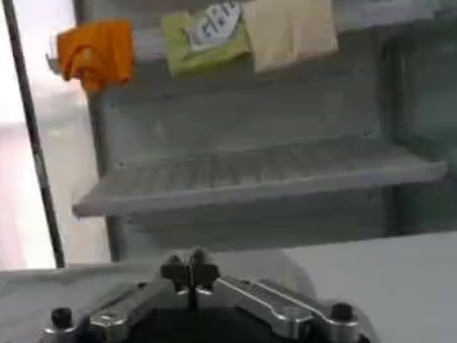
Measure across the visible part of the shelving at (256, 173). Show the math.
Physical size ≈ 87.1 cm
Endpoints: (90, 192), (419, 156)
Size in the image = √((419 - 90)² + (192 - 156)²) = 331 px
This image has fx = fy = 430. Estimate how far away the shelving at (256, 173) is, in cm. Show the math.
Distance from the camera = focal length · physical size / size in the image = 430 · 87.1 / 331 = 113.2 cm
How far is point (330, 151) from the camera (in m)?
1.228
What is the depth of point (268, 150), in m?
1.350
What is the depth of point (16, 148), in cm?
174.5
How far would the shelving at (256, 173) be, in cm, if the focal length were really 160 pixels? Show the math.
Distance from the camera = focal length · physical size / size in the image = 160 · 87.1 / 331 = 42.1 cm
